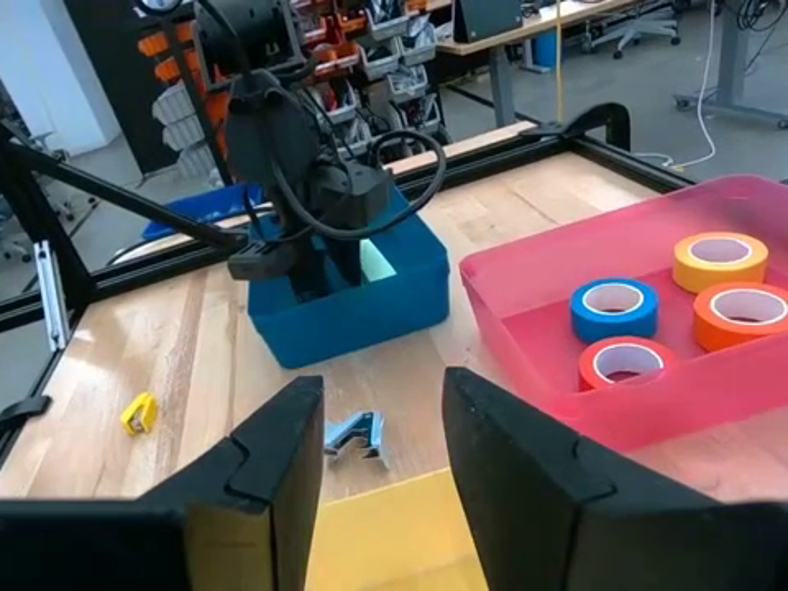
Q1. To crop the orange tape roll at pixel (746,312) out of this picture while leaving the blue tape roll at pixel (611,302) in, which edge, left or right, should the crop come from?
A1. right

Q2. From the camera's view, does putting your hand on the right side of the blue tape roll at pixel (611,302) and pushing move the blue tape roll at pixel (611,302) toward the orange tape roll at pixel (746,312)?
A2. no

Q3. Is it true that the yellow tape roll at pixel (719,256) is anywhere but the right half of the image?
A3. no

